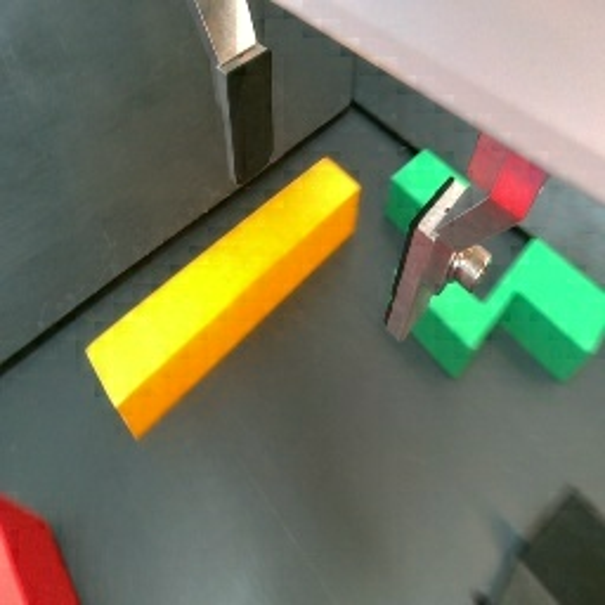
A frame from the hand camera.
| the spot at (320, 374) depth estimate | 9.8 in |
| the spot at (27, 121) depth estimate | 9.3 in |
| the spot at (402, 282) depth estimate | 5.0 in |
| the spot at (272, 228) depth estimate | 10.1 in |
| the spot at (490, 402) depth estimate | 9.5 in |
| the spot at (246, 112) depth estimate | 6.3 in |
